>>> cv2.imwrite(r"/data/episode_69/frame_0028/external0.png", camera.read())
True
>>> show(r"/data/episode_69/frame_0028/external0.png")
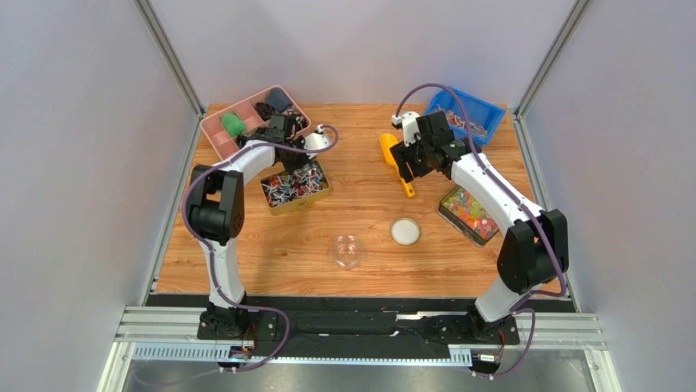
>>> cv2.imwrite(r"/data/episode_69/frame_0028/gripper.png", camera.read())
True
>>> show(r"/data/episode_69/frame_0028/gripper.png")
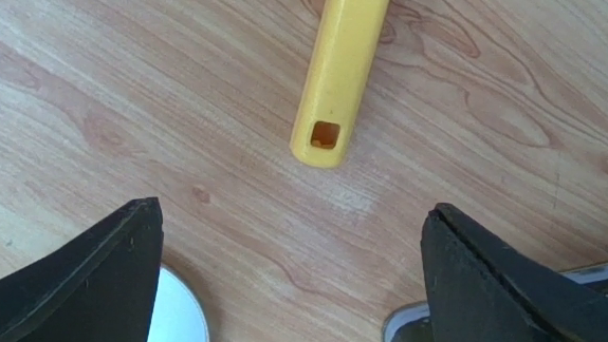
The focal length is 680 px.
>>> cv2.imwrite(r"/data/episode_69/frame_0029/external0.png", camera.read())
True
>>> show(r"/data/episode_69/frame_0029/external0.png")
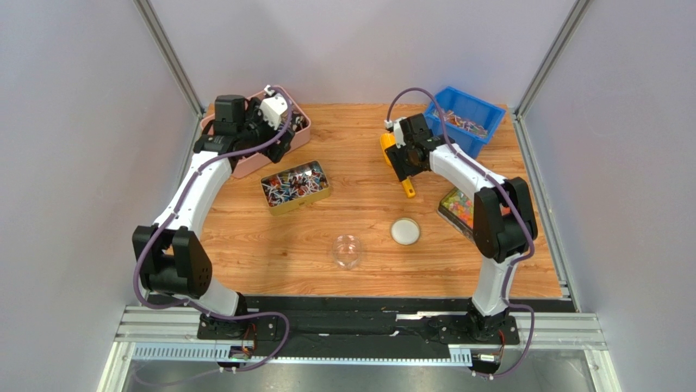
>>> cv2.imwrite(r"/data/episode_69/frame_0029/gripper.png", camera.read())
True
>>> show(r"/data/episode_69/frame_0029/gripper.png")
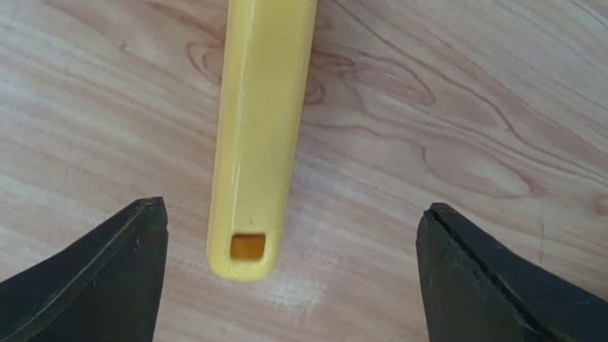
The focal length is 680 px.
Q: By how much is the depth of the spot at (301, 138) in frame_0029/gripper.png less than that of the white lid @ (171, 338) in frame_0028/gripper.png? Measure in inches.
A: 3.3 in.
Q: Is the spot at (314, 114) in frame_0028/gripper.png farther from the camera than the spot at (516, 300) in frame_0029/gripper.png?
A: Yes.
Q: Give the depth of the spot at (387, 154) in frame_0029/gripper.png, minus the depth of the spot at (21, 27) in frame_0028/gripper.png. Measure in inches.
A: -1.6 in.
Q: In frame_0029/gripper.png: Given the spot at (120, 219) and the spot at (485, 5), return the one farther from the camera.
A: The spot at (485, 5).
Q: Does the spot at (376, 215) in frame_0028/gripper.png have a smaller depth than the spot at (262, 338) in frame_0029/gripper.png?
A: No.
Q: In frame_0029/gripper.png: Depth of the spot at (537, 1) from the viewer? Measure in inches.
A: 8.8 in.
